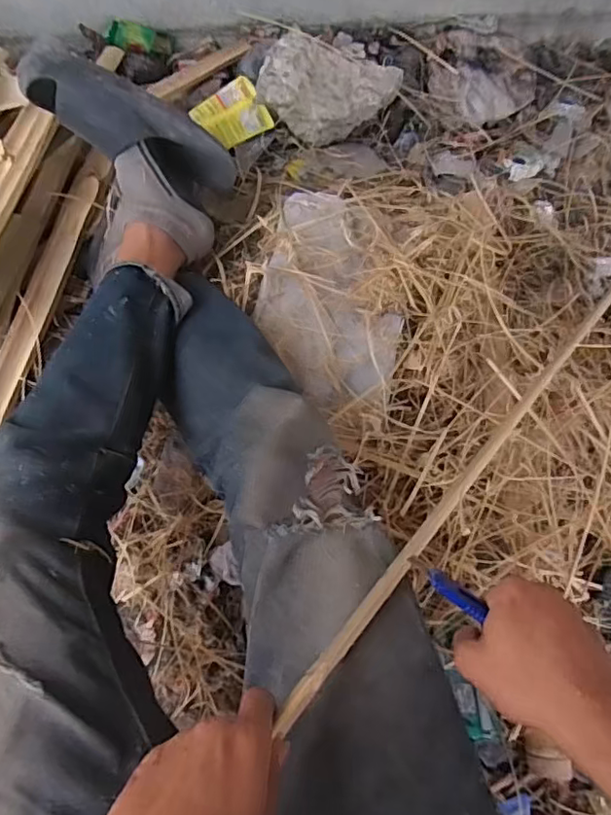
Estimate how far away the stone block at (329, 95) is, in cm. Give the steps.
Edge pixels: (266, 52), (393, 99)
Physical size ≈ 24.0 cm
Size in the image = √((393 - 266)² + (99 - 52)²) = 135 px
Focal length ≈ 570 px
Depth = focal length · physical size / size in the image = 570 · 24.0 / 135 = 101.3 cm
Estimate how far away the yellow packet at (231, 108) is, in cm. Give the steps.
Edge pixels: (193, 121), (252, 83)
Physical size ≈ 12.5 cm
Size in the image = √((252 - 193)² + (121 - 83)²) = 70 px
Depth = focal length · physical size / size in the image = 570 · 12.5 / 70 = 101.8 cm
